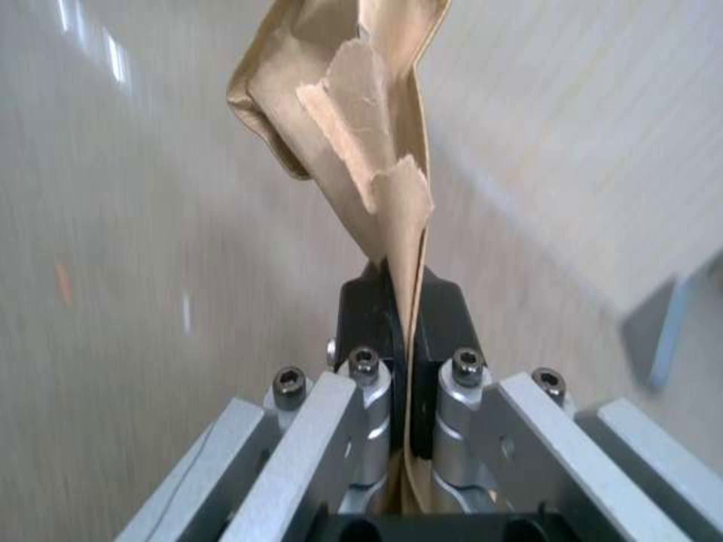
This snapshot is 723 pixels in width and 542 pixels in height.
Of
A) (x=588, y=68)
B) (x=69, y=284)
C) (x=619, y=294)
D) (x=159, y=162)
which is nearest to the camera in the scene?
(x=69, y=284)

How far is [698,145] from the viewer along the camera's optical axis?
57.4 centimetres

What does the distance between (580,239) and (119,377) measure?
0.69 metres

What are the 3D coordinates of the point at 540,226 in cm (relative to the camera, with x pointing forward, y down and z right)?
(63.8, -5.9, 30.9)

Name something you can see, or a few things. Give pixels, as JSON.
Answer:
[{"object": "tan paper bag", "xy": [361, 98]}]

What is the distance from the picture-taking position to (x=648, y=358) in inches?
25.13

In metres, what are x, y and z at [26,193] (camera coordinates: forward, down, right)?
(0.303, -0.048, -0.281)

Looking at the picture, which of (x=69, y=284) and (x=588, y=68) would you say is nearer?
(x=69, y=284)

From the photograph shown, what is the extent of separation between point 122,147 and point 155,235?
71mm

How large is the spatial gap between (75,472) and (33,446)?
2.6cm

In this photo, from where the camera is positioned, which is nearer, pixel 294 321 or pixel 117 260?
pixel 117 260

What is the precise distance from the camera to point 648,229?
25.27 inches

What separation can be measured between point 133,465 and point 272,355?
0.426 feet

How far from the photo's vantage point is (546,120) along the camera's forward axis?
2.049ft

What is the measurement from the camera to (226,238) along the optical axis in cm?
39.3

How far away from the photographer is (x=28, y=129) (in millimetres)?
316

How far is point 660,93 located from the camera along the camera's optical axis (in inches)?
22.33

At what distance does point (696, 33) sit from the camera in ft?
1.74
